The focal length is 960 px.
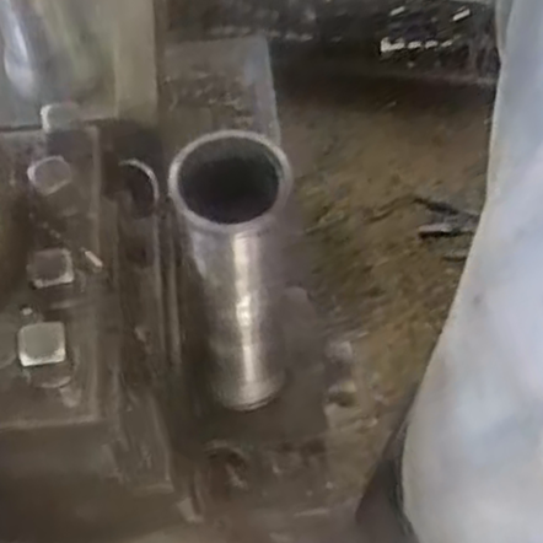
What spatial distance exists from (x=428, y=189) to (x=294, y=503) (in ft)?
3.95

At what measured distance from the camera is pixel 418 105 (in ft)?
5.87

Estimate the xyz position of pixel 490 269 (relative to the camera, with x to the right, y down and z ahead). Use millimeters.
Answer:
(74, -1, 328)

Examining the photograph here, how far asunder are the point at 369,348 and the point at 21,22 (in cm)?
109.6

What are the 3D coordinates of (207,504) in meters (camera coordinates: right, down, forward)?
(-0.036, 0.131, 0.540)

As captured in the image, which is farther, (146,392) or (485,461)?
(146,392)

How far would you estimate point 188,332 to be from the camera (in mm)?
577

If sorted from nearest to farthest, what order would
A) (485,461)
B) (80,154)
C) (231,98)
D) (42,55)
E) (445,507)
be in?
(485,461)
(445,507)
(80,154)
(42,55)
(231,98)

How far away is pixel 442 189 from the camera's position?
168.9cm

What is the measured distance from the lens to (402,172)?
5.586ft

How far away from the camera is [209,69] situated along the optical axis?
0.71 m

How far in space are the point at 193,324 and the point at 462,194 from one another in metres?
1.17

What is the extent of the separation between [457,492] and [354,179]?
1.33 meters

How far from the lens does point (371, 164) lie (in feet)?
5.62

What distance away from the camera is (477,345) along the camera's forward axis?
1.156ft

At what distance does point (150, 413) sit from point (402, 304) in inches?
43.51

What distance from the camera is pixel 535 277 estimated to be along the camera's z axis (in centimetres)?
29.9

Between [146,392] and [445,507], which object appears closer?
[445,507]

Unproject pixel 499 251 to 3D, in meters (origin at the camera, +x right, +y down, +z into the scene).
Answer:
(0.075, -0.007, 0.319)

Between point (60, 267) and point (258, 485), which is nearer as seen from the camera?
point (60, 267)

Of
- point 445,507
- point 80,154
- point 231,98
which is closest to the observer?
point 445,507

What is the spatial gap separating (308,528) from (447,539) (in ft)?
0.48

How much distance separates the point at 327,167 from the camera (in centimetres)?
172.2
